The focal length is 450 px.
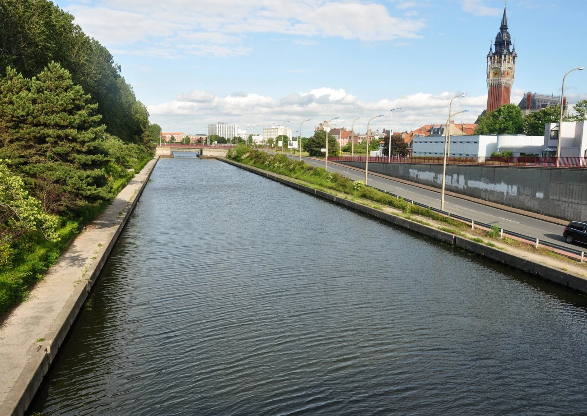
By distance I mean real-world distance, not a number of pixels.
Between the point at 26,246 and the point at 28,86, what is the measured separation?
13301mm

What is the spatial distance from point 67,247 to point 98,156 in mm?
6896

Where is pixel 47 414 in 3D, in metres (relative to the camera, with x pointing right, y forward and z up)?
(-5.92, 10.81, -4.97)

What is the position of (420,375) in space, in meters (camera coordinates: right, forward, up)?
(3.67, 12.99, -4.85)

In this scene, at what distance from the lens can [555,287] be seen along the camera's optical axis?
2131cm

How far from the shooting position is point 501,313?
18156 mm

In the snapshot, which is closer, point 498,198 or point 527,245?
point 527,245

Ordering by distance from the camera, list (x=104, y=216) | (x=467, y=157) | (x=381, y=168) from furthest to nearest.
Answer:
1. (x=381, y=168)
2. (x=467, y=157)
3. (x=104, y=216)

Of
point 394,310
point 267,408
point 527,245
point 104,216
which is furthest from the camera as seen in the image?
point 104,216

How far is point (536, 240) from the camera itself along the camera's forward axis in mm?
25547

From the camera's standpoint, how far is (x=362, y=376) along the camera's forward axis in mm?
12828

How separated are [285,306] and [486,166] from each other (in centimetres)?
3527

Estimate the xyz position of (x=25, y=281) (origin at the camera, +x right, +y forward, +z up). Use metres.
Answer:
(-9.93, 16.70, -2.72)

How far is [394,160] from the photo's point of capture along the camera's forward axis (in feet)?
222

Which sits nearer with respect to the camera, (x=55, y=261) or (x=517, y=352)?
(x=517, y=352)

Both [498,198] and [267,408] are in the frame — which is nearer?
[267,408]

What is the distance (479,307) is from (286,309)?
8.12 m

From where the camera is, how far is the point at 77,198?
26.0 m

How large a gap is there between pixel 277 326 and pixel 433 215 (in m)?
22.7

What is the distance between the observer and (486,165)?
45875 mm

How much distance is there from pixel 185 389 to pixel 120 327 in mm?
5051

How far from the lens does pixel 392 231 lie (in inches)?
1344

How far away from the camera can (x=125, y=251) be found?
26.4m
